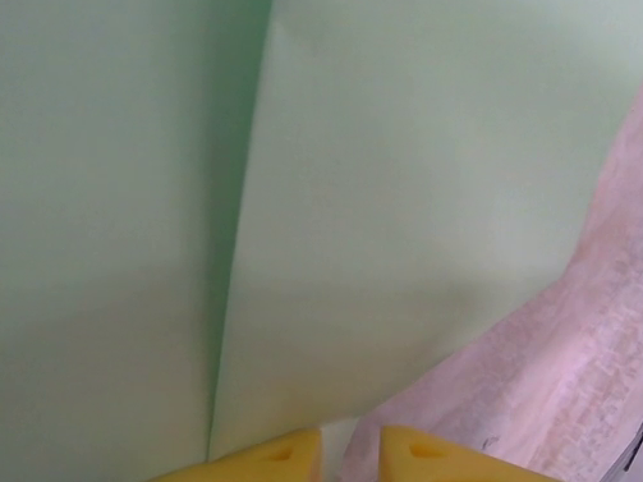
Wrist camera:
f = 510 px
Determine whether the surface at 448,427 is located at a distance greater than 0.2 m from the camera.
no
Can you tell if the surface at 481,368 is closer to the camera than the surface at 611,327?
yes
Tell me how much more distant the surface at 354,408 is than the surface at 490,474.
0.027 m
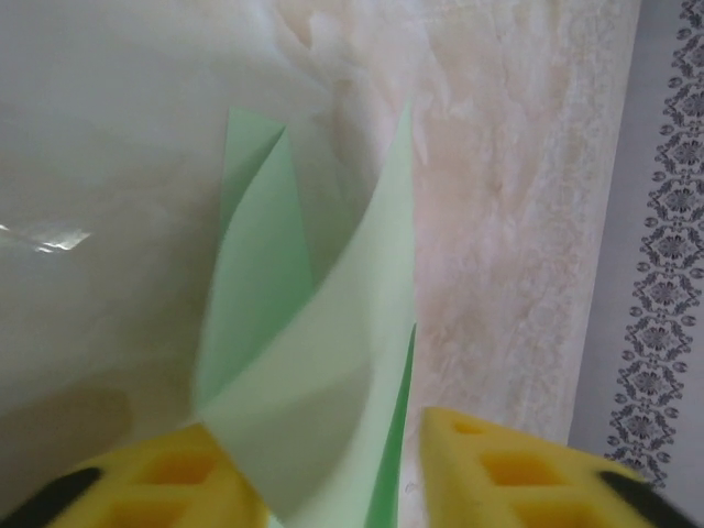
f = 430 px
Determine whether the surface at 474,136 is located at a distance greater than 0.1 m from the camera.
yes
Can you tell if the surface at 167,29 is closer to the camera than the surface at 293,281?
yes
Tell me how much more distant the surface at 618,223 is than the surface at 546,372.
0.182 m
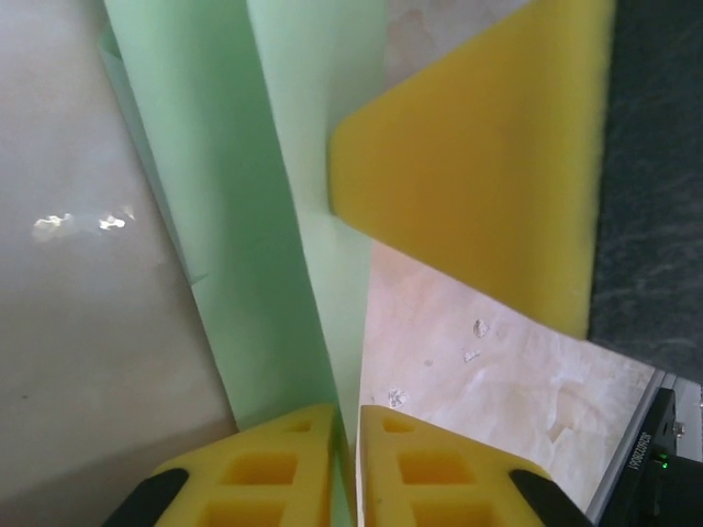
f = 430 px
Determine whether the surface at 104,355 is located at a distance greater than 0.03 m from the camera.
yes
Can you tell if the surface at 597,426 is closer to the camera than the surface at 347,211?
no
Tell me how much more distant the surface at 519,324 is than the surface at 431,304.
0.042 m
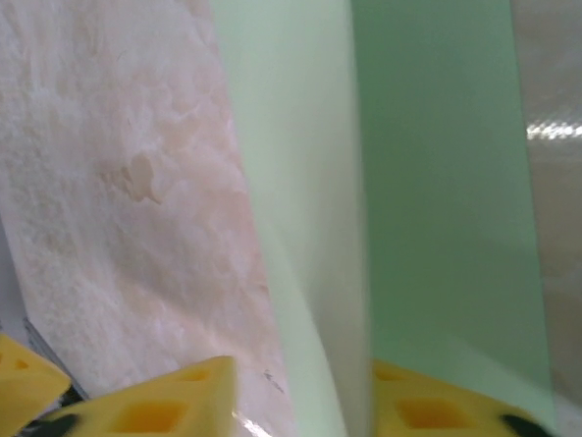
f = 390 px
Determine whether the surface at 91,346 is located at a distance greater than 0.2 m from the camera.
yes
Can you tell if the surface at 200,273 is closer to the camera than the surface at 562,341?
no
Tell me how much more distant the surface at 199,272 is than the surface at 55,434.
0.134 m
